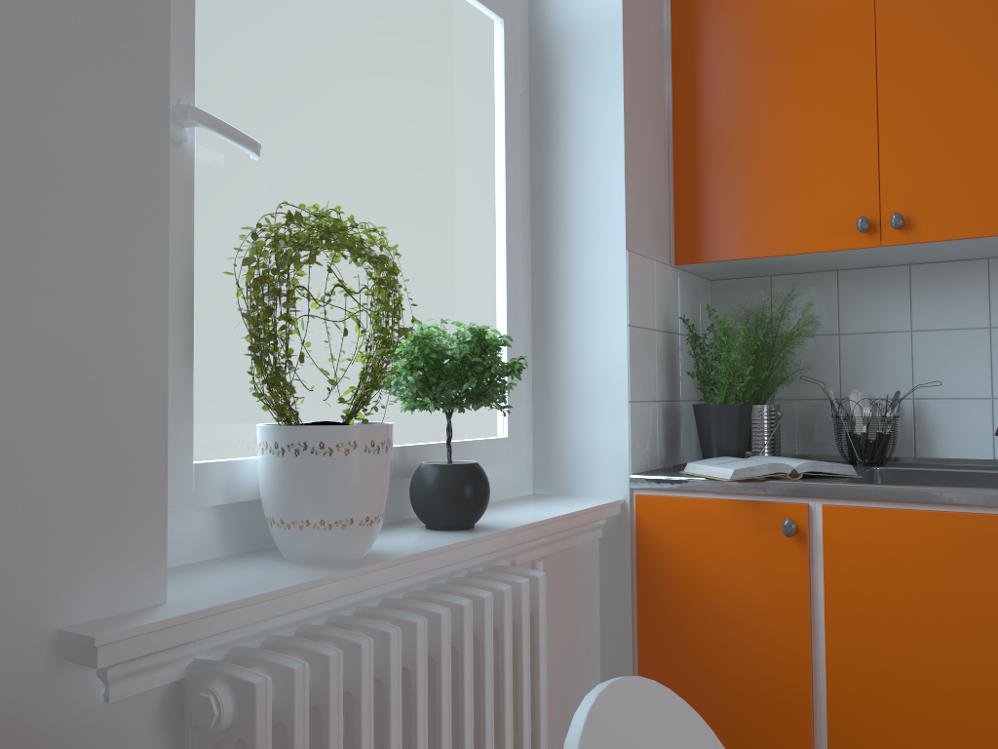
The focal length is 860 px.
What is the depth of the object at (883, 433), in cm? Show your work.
Edges: (884, 402), (878, 465)
Physical span ≈ 17.1 cm
Apparent span = √((884 − 878)² + (465 − 402)²) = 63 px
Distance from the camera = focal length × physical span / apparent span = 860 × 17.1 / 63 = 233.4 cm
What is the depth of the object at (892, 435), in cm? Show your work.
Edges: (898, 406), (882, 465)
Physical span ≈ 16.2 cm
Apparent span = √((898 − 882)² + (465 − 406)²) = 61 px
Distance from the camera = focal length × physical span / apparent span = 860 × 16.2 / 61 = 228.4 cm
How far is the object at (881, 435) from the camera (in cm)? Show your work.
Edges: (881, 404), (880, 464)
Physical span ≈ 16.1 cm
Apparent span = √((881 − 880)² + (464 − 404)²) = 60 px
Distance from the camera = focal length × physical span / apparent span = 860 × 16.1 / 60 = 230.8 cm
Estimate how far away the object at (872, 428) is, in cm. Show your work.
Edges: (864, 391), (864, 465)
Physical span ≈ 20.0 cm
Apparent span = 465 − 391 = 74 px
Distance from the camera = focal length × physical span / apparent span = 860 × 20.0 / 74 = 232.4 cm
